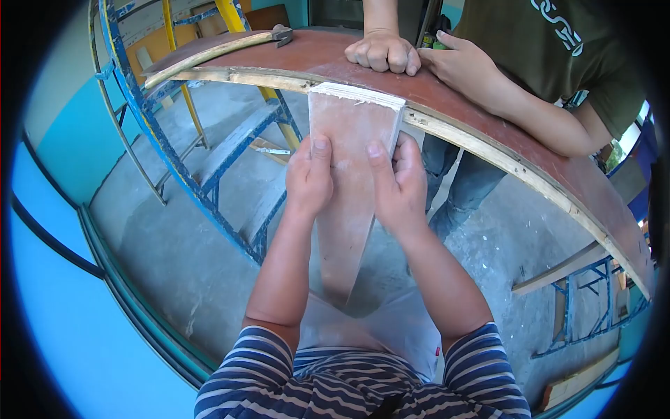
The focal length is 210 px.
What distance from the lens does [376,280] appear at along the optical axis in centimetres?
95.6

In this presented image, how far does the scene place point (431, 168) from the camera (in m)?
0.739

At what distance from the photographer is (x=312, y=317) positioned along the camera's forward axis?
55.7 centimetres

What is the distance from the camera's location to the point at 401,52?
0.705ft

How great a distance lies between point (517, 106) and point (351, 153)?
0.760 feet

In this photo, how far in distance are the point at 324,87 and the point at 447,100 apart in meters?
0.158

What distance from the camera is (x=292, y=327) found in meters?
0.348

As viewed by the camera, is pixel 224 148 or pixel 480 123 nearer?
pixel 480 123

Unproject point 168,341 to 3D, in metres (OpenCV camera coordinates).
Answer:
(-0.775, 0.589, 0.596)

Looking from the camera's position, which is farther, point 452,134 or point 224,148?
point 224,148

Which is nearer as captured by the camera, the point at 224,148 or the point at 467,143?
the point at 467,143

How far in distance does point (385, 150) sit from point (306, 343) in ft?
1.686

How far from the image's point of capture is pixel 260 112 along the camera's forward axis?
0.684 meters

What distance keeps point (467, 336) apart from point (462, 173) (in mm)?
526

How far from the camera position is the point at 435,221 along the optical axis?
2.769ft

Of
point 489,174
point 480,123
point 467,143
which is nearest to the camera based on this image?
point 480,123

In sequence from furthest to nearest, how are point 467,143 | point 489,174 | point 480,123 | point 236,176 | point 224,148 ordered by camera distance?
1. point 236,176
2. point 224,148
3. point 489,174
4. point 467,143
5. point 480,123

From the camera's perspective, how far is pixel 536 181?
0.205 metres

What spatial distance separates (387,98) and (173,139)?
1962 millimetres

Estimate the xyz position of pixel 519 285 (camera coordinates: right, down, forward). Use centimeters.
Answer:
(108.7, 44.8, 89.3)

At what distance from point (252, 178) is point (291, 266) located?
3.349 ft

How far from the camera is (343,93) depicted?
205mm

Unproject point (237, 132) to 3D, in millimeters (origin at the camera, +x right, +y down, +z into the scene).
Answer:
(-342, -264, 623)
